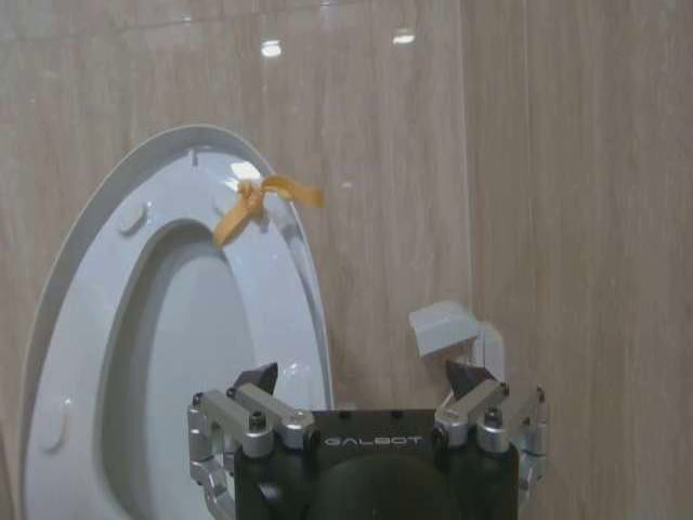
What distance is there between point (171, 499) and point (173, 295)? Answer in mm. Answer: 205 mm
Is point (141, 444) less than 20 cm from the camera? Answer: no
